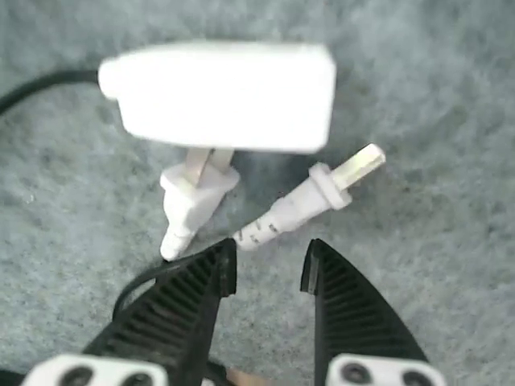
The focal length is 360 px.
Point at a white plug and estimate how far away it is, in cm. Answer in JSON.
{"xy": [323, 192], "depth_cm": 11.7}
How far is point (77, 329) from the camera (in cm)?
16.1
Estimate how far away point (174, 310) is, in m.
0.092
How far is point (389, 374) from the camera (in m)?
0.072
